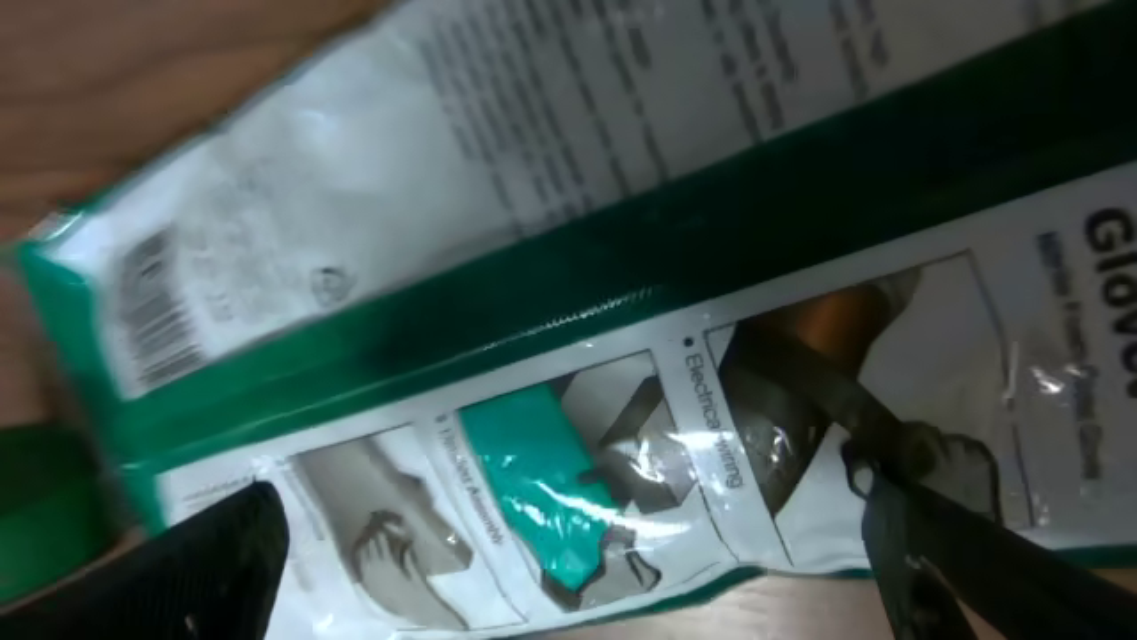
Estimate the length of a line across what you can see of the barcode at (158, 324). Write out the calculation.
True size ≈ 3.3 cm
Endpoints: (136, 246), (174, 378)
Size in the image = √((174 − 136)² + (378 − 246)²) = 137 px
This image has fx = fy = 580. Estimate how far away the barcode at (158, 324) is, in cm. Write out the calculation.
Distance = focal length × true size / size in the image = 580 × 3.3 / 137 = 14.0 cm
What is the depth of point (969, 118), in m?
0.08
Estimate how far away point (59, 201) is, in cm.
16.7
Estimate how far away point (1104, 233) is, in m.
0.07
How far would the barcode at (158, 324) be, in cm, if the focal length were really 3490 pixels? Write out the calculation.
Distance = focal length × true size / size in the image = 3490 × 3.3 / 137 = 84.1 cm
